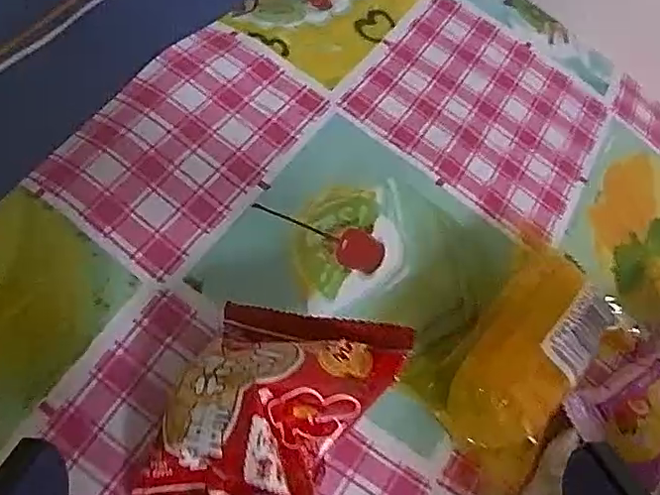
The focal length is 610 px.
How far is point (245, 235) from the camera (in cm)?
22.9
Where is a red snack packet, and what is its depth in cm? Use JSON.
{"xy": [255, 414], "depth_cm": 14.8}
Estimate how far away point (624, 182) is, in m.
0.299
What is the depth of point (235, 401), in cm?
15.0
